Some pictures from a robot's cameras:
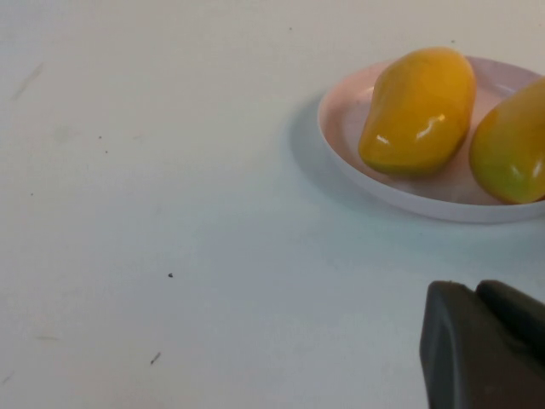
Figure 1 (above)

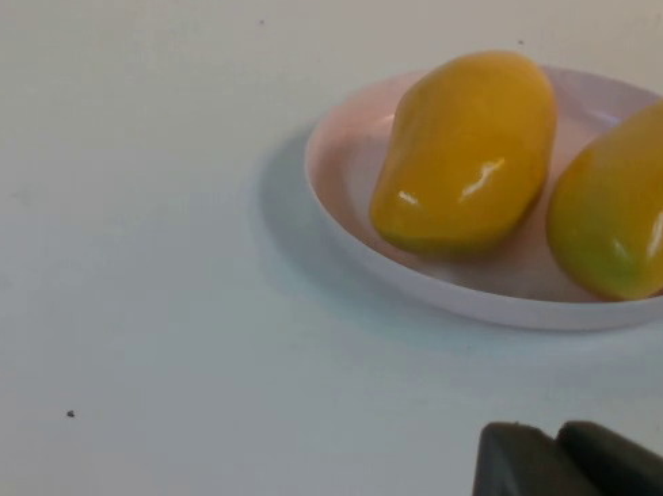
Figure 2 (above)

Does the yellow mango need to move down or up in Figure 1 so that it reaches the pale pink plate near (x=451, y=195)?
down

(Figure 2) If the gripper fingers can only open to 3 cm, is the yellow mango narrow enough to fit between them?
no

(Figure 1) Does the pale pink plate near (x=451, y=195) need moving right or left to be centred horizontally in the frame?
left

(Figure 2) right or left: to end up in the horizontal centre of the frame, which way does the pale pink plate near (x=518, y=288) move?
left

